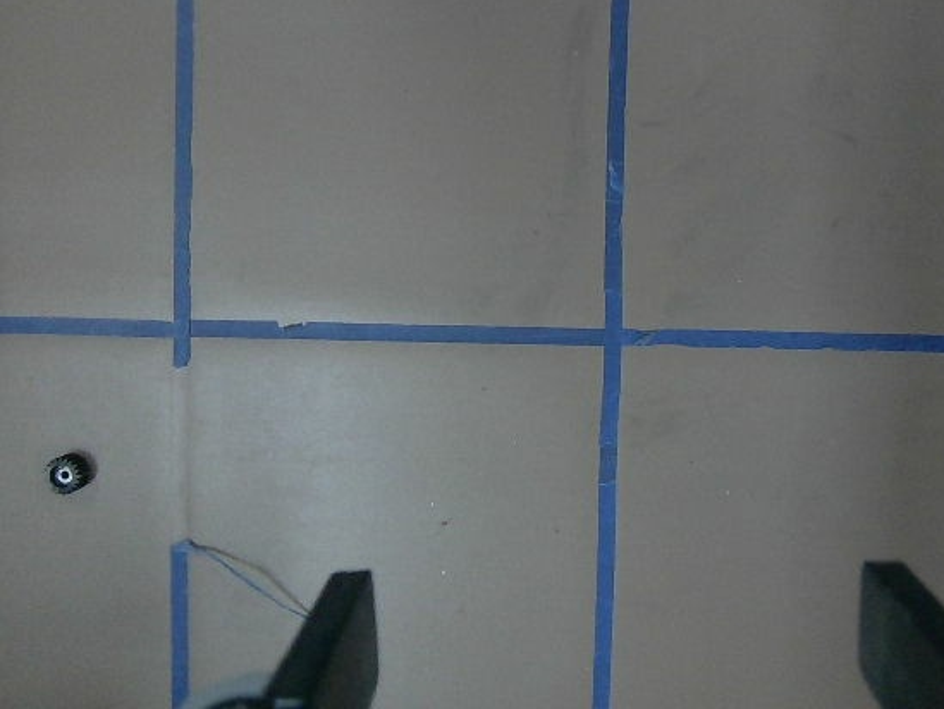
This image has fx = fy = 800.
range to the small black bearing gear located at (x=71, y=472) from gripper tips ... 41.2 cm
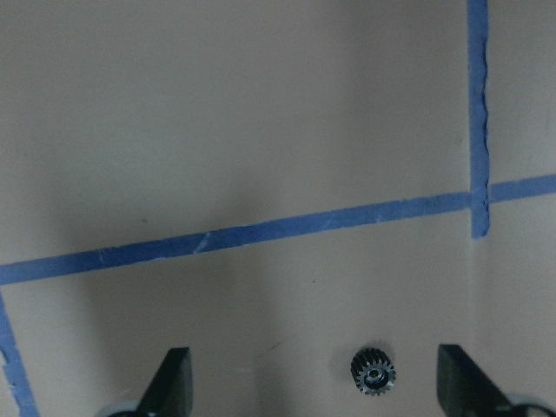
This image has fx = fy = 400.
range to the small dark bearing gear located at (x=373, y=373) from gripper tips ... 7.4 cm
